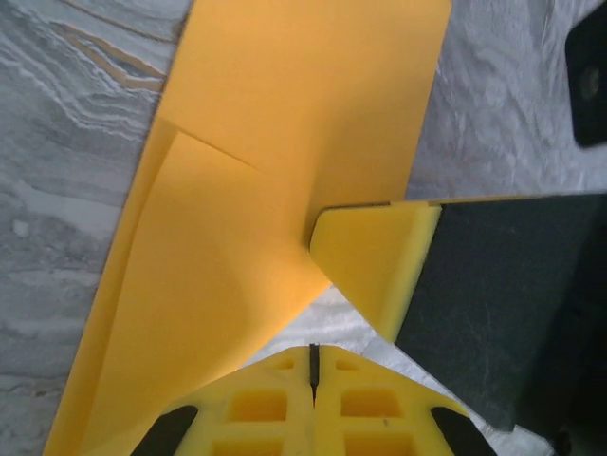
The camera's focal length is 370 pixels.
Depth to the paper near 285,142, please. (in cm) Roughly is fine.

~11 cm

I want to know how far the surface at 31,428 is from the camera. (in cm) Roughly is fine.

~8 cm

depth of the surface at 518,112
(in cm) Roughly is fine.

~21 cm

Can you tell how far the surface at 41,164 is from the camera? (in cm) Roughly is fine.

~7 cm

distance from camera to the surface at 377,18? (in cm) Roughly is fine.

~13 cm

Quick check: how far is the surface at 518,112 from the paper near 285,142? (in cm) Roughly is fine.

~16 cm

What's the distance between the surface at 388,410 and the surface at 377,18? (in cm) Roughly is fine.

~12 cm

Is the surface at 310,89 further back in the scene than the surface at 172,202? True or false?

true

